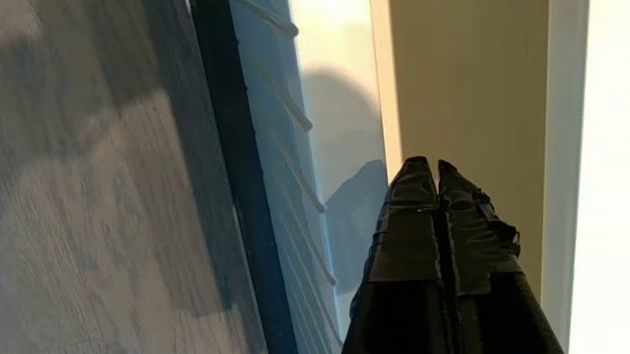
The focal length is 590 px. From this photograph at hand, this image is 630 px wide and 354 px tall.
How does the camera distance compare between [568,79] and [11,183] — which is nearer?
[568,79]

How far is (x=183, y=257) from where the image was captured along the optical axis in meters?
0.592

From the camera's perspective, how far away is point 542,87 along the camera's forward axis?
0.170 meters

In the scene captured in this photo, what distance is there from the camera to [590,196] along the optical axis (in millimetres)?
162

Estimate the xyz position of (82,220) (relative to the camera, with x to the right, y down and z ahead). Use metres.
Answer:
(-0.212, 0.041, 0.560)

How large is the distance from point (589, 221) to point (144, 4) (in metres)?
0.436

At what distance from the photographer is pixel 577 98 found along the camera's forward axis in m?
0.152

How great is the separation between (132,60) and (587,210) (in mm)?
439

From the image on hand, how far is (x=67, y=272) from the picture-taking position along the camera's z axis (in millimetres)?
574

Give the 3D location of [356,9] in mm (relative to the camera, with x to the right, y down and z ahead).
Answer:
(10, -37, 130)

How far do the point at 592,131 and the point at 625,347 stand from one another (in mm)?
84

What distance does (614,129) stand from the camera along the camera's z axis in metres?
0.156

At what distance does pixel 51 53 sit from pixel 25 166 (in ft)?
0.332

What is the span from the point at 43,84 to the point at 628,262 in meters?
0.480

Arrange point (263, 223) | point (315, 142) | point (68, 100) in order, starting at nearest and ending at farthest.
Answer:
point (315, 142) → point (263, 223) → point (68, 100)

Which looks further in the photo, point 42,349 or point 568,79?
point 42,349

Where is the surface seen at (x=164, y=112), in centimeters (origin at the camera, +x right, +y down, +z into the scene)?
(-13.1, -5.6, 54.0)

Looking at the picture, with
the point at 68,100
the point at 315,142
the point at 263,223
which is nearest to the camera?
the point at 315,142

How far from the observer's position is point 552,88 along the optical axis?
0.536ft

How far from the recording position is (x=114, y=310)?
23.53 inches

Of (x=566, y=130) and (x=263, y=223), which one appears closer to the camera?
(x=566, y=130)

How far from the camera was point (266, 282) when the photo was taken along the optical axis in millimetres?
309

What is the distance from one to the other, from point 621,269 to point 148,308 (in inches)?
20.25
